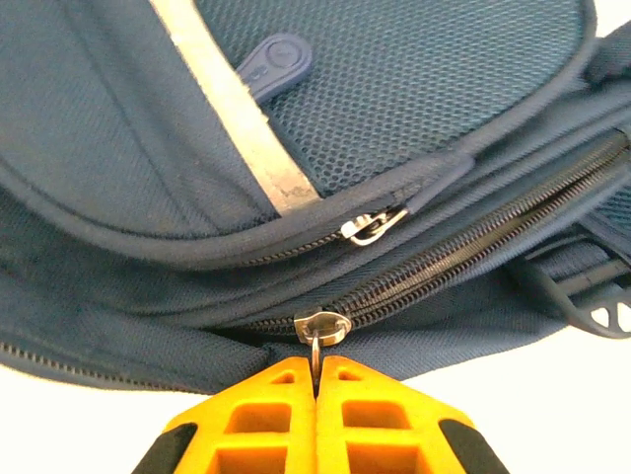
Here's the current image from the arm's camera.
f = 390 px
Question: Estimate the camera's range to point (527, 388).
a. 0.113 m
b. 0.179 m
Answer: b

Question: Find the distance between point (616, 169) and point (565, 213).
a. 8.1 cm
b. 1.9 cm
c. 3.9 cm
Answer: b

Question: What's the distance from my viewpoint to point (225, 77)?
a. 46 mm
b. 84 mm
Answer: b

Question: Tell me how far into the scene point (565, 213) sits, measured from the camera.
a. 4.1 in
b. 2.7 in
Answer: a

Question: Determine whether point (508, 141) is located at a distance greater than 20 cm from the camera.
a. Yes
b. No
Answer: b

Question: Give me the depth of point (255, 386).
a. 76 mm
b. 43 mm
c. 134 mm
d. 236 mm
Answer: a

